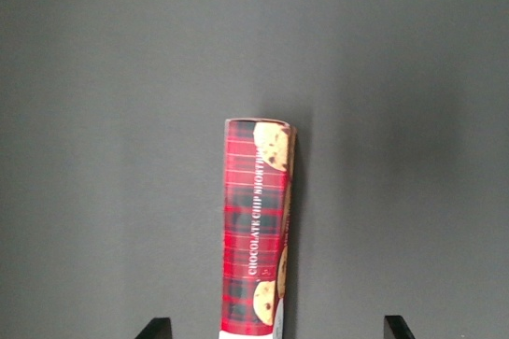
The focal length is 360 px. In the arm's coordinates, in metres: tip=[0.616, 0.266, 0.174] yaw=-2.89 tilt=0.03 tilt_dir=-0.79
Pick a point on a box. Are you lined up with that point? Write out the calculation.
Box: pixel (254, 272)
Going straight down, the gripper lands at: (288, 246)
Error right in the image ≈ -0.020 m
Error up in the image ≈ -0.005 m
Image right, in the arm's axes = (cos(yaw), sin(yaw)) = (cos(-2.89), sin(-2.89)) = (-0.969, -0.249)
Image up, in the arm's axes = (-sin(yaw), cos(yaw)) = (0.249, -0.969)
Move = error right × image right + error up × image up = -0.020 × (-0.969, -0.249) + (-0.005) × (0.249, -0.969) = (0.018, 0.010) m
Goal = tip + move = (0.616, 0.266) + (0.018, 0.010) = (0.634, 0.276) m
Length of the move = √(0.018² + 0.010²) = 0.021 m
Lined up (within 0.02 m)? 0.021 ≥ 0.02, so no
